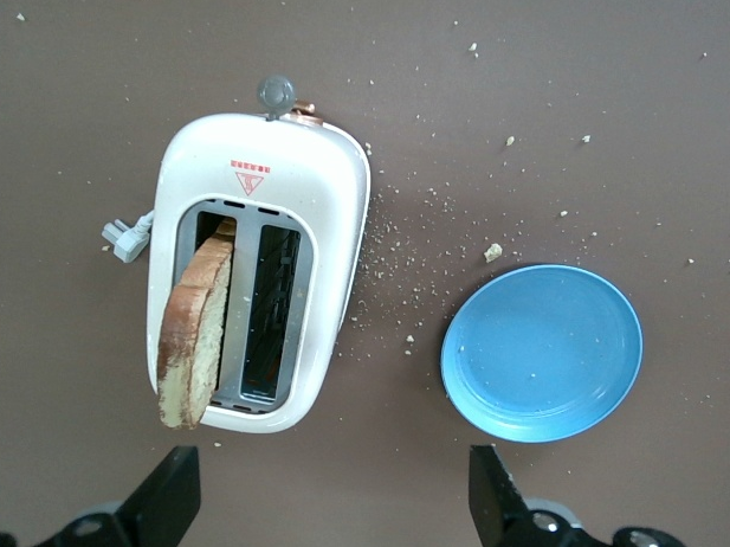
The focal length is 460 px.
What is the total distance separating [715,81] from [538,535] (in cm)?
45.5

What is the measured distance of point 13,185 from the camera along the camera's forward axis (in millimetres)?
446

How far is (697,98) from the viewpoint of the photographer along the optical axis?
399 millimetres

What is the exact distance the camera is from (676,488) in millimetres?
521

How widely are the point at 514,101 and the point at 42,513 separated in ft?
2.391

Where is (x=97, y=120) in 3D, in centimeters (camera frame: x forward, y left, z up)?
(42.5, 24.8, 14.2)

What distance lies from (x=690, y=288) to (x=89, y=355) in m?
0.633

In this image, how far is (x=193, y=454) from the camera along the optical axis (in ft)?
0.489

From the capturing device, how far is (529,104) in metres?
0.406

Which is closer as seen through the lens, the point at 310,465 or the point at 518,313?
the point at 518,313

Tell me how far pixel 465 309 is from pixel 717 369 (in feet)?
0.917

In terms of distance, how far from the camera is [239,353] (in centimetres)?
31.4

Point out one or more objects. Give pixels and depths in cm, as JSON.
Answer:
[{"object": "toaster", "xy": [328, 218], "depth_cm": 28.1}]

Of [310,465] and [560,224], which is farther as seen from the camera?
[310,465]

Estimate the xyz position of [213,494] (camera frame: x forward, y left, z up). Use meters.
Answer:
(0.552, 0.185, -0.270)

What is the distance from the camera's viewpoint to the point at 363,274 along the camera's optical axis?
1.507ft

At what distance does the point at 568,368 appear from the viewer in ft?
1.557

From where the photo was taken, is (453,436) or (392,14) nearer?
(392,14)
